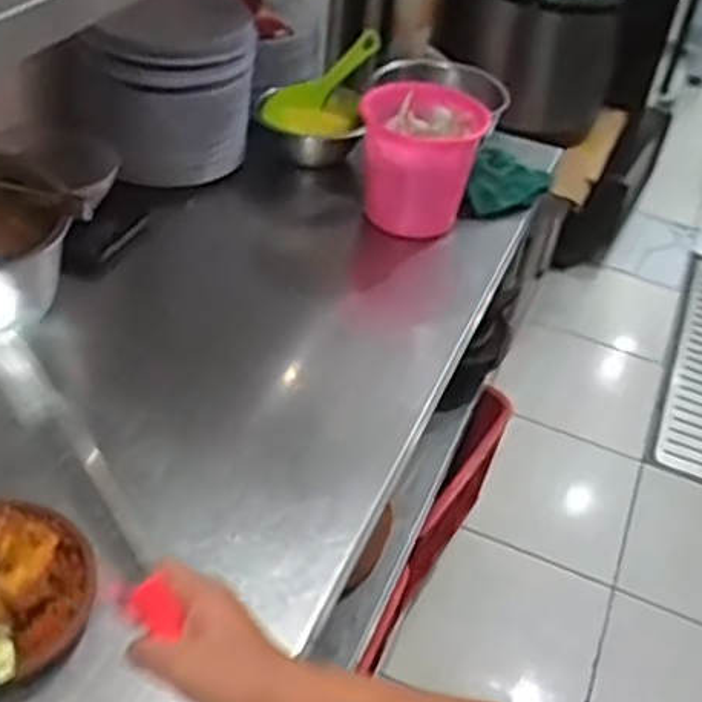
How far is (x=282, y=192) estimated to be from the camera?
123.2 centimetres

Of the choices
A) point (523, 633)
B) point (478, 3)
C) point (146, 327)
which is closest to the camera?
point (146, 327)

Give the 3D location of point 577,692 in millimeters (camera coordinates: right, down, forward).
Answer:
(433, 653, 1658)

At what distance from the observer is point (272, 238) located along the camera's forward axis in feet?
3.90

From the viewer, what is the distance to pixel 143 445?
80.6 cm

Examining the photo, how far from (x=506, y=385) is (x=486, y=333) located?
1.28 metres

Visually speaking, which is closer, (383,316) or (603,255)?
(383,316)

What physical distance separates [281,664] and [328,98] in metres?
0.96

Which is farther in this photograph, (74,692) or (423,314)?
(423,314)

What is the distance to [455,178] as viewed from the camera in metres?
1.10

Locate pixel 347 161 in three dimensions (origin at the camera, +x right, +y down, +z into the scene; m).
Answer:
(-0.006, -0.269, 1.255)

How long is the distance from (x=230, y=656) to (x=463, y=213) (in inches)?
33.60

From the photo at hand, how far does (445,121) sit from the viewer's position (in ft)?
3.69

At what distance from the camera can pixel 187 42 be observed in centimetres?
105.1

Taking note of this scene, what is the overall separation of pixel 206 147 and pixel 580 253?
1745mm

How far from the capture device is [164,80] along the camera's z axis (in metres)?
1.06

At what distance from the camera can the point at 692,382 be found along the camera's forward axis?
232.0 cm

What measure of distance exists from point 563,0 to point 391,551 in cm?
140.1

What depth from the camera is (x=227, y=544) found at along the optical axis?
0.74 metres

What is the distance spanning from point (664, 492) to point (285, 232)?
4.191 ft

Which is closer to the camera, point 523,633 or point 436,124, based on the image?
point 436,124

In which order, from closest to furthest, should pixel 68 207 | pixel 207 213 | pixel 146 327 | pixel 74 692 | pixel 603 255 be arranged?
pixel 74 692 → pixel 146 327 → pixel 68 207 → pixel 207 213 → pixel 603 255

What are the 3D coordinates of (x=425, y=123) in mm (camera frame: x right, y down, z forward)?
(93, -286, 1111)
